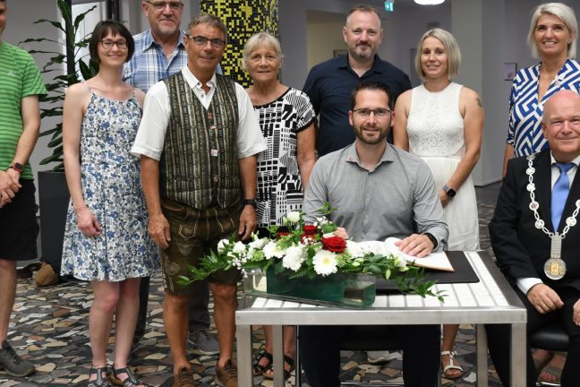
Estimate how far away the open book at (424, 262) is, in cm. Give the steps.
Opposite edges: (386, 245), (451, 264)
True size ~ 24.2 cm
Apparent size = sqrt((451 - 386)**2 + (264 - 245)**2) = 68 px
Focal length ~ 770 px
Distance = focal length * true size / apparent size = 770 * 24.2 / 68 = 274.0 cm
